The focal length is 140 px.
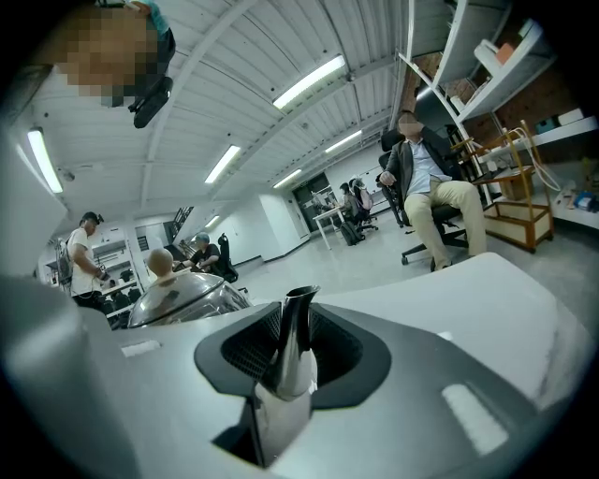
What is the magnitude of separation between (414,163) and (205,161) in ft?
11.554

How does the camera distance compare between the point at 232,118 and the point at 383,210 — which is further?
the point at 383,210

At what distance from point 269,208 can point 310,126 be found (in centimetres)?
282.4

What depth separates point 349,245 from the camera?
2.496 m

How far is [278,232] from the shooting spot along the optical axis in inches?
189.09

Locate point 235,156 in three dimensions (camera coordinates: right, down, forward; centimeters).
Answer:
(-142.8, -184.0, 293.8)

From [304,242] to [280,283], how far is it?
3551 millimetres

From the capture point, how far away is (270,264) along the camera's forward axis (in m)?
4.245

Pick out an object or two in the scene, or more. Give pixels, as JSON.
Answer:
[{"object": "steel lid", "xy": [178, 299]}]

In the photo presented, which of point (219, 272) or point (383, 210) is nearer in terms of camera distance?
point (219, 272)

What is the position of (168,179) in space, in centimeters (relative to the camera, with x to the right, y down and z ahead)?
(-283.7, -124.8, 240.8)

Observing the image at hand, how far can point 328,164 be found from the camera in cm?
470.6

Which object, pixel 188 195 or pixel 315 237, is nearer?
pixel 188 195

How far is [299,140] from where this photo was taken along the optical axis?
337.6 centimetres

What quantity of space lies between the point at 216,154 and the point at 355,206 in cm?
310.4

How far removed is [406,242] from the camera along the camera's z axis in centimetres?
143.4

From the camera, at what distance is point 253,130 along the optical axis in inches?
94.13

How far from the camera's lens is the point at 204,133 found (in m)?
1.889
